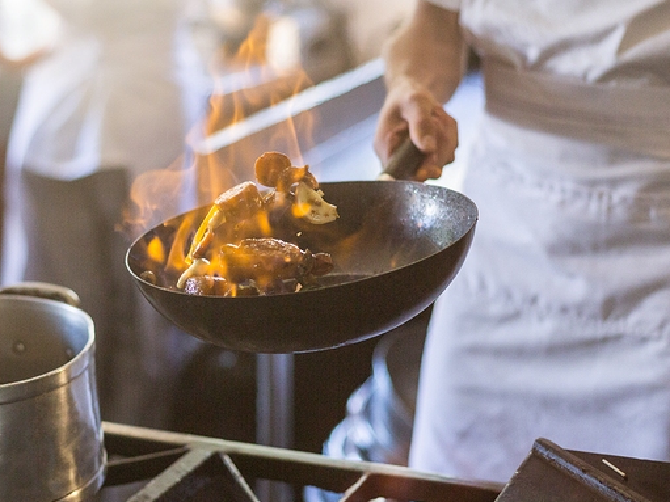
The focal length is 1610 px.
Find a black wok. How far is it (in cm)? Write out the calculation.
Position in the image: (349, 299)
Endpoints: (160, 312), (472, 233)
Span in pixels = √((472 - 160)² + (312 - 233)²) = 322 px
Real span ≈ 27.5 cm
Distance from the camera = focal length × real span / span in pixels = 1610 × 27.5 / 322 = 137.5 cm
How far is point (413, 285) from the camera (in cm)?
135.5
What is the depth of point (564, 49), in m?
1.81
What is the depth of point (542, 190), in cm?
186.2
